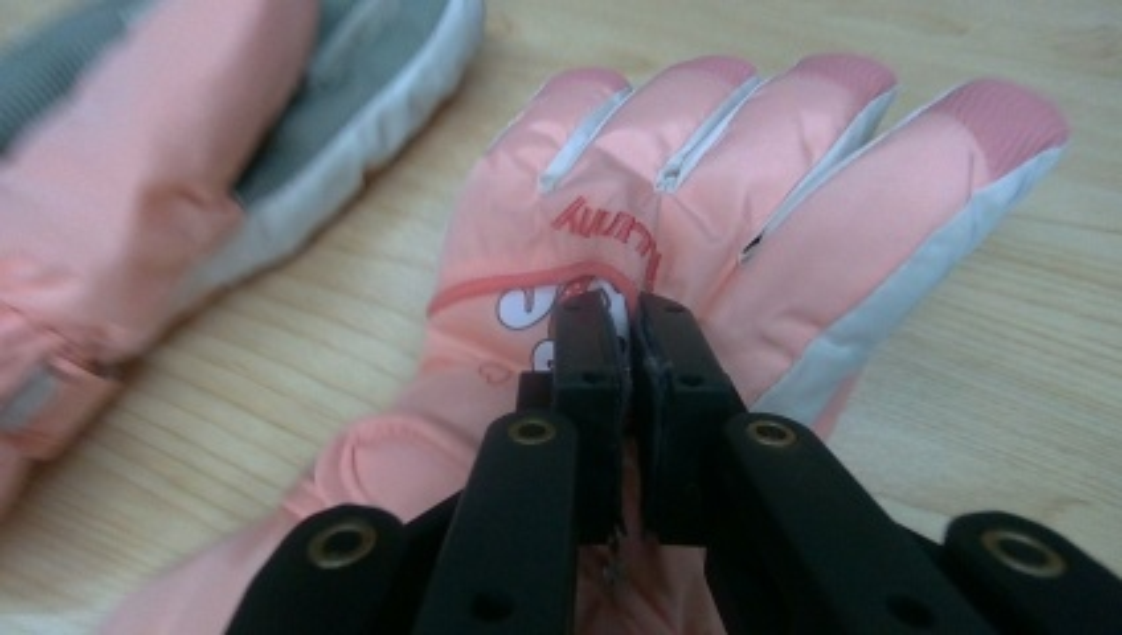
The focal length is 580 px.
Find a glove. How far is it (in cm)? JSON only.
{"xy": [170, 189], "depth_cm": 12.0}
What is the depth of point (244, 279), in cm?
15.3
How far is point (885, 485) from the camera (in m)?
0.134
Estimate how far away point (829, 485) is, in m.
0.061
